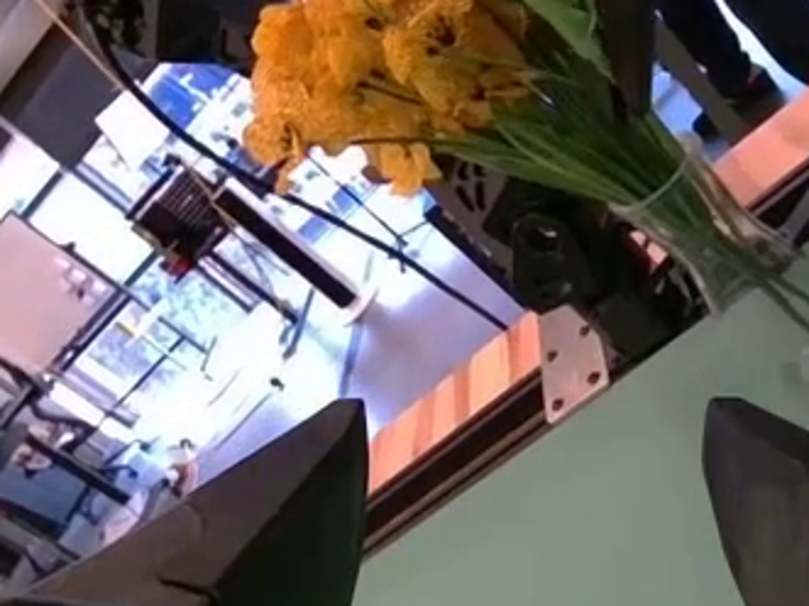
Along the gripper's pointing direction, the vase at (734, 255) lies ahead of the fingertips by 23.5 centimeters.
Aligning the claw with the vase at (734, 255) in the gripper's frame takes 10.7 centimeters right and 4.4 centimeters down.
